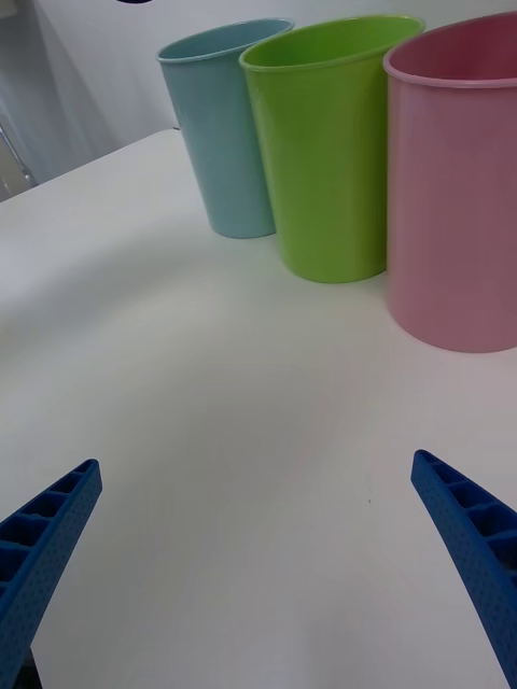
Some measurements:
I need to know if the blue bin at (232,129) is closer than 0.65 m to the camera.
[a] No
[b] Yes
b
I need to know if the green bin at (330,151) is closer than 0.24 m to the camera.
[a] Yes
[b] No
b
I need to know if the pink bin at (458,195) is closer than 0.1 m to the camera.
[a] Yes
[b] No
b
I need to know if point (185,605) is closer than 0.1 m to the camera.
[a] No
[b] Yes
a
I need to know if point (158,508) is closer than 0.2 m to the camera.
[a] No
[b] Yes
a
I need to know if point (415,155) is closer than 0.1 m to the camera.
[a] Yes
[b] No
b
